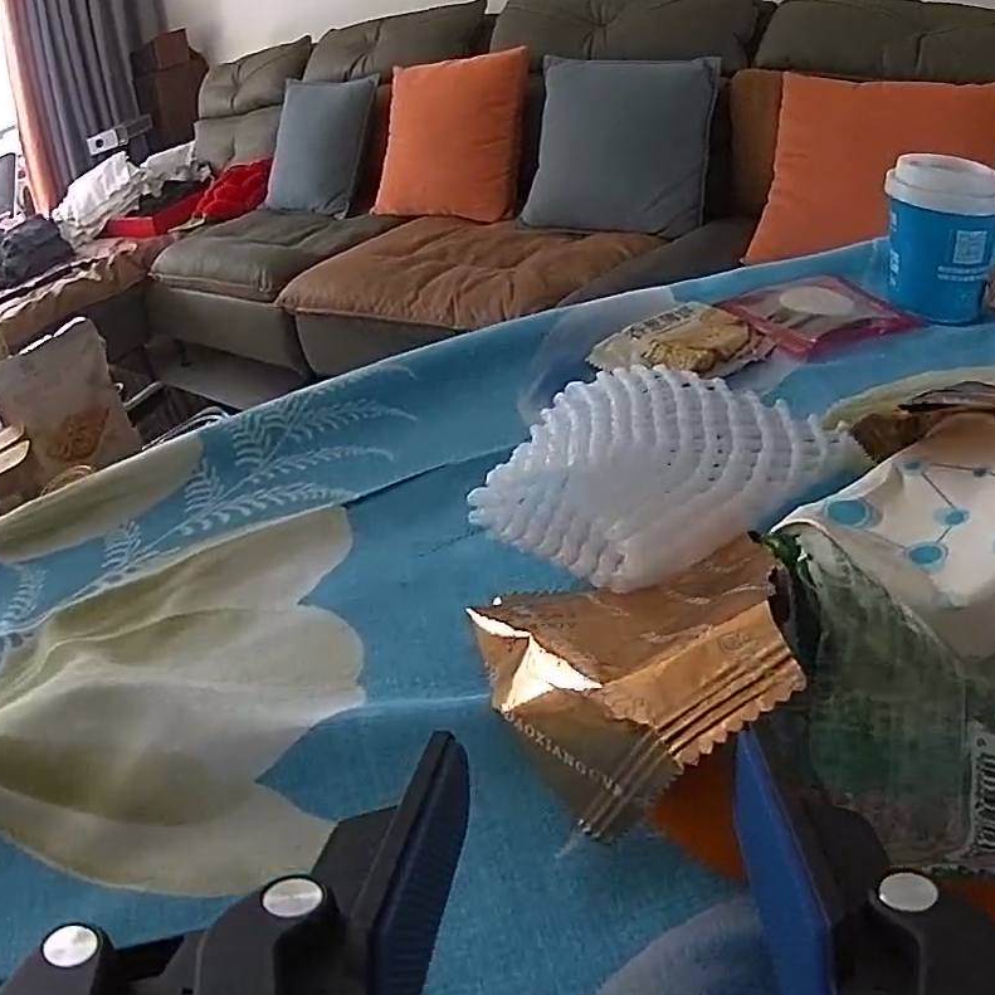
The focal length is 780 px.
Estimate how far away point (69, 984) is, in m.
0.054
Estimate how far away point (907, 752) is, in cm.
12.2
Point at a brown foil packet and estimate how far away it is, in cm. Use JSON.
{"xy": [622, 689], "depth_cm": 13.6}
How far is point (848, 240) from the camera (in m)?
1.182
